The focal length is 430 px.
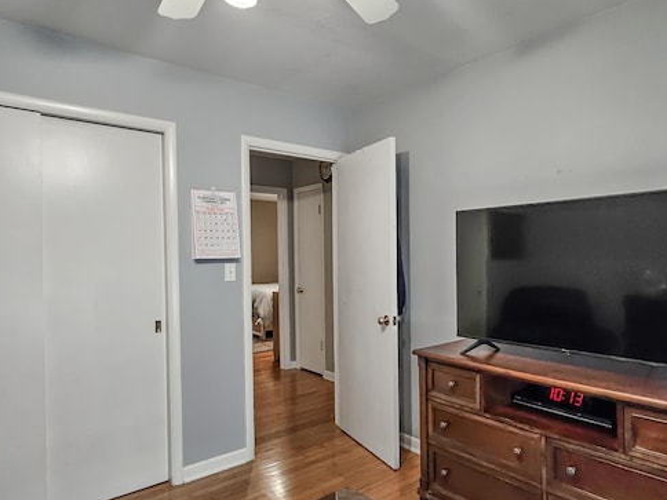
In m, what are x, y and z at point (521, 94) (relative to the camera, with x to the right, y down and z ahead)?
(1.01, -0.83, 2.28)

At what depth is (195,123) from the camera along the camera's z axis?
106 inches

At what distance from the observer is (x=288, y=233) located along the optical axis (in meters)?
5.14

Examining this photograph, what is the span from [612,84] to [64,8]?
2.51m

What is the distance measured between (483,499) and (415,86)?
2.41 metres

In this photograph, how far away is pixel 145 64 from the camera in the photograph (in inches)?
100

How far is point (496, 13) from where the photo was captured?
78.8 inches

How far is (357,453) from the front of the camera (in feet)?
9.36

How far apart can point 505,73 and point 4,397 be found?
3009mm

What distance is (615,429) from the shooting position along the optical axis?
153cm

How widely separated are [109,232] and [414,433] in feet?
7.31

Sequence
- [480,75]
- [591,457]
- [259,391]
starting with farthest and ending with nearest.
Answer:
[259,391] > [480,75] > [591,457]

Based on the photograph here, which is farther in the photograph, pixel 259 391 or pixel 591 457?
pixel 259 391

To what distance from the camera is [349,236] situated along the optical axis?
304cm

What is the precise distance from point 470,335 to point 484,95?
137cm

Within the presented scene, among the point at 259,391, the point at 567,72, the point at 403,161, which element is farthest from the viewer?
the point at 259,391

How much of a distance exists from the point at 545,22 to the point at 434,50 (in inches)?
22.0

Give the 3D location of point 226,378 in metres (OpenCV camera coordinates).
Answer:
(-0.67, 0.81, 2.78)

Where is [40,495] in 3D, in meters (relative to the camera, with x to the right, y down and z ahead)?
(-1.43, 1.21, 2.21)

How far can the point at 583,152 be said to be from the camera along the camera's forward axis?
2.03m

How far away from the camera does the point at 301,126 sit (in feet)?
10.3

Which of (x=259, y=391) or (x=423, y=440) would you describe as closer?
(x=423, y=440)
